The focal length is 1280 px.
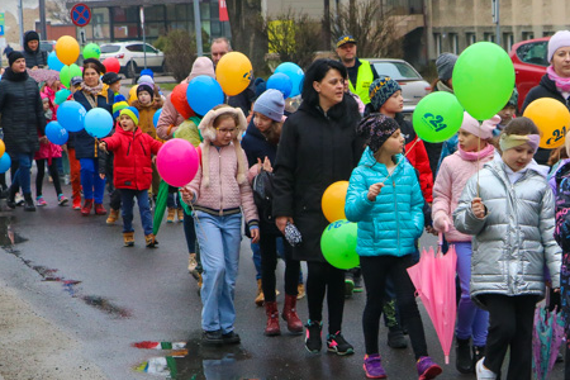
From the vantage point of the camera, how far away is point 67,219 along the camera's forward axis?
16665mm

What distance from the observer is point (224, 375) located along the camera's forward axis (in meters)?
8.35

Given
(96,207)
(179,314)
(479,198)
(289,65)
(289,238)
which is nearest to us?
(479,198)

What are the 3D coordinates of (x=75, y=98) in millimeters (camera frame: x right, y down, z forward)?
(-2793, -1224, 17139)

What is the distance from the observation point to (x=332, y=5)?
58.4 m

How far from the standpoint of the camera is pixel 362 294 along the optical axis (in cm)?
1106

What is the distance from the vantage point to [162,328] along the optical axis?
32.6 feet

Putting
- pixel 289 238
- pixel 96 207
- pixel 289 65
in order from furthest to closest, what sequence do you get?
pixel 96 207 > pixel 289 65 > pixel 289 238

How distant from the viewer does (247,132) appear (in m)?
10.1

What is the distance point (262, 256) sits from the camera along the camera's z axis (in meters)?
10.0

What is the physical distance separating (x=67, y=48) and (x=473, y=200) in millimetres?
14469

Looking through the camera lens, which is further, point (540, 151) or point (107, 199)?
point (107, 199)

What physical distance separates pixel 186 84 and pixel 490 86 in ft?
11.4

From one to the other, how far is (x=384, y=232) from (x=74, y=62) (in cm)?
1418

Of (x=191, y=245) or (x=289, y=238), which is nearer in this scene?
(x=289, y=238)

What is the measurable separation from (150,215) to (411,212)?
274 inches

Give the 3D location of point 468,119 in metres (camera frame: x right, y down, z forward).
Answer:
(1.19, -0.46, 8.30)

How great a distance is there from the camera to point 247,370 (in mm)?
8451

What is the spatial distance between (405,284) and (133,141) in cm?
678

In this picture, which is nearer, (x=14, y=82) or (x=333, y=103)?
(x=333, y=103)

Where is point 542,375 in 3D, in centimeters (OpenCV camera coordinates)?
(158, 113, 774)

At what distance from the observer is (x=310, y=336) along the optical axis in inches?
347

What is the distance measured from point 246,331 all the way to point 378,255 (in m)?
2.08
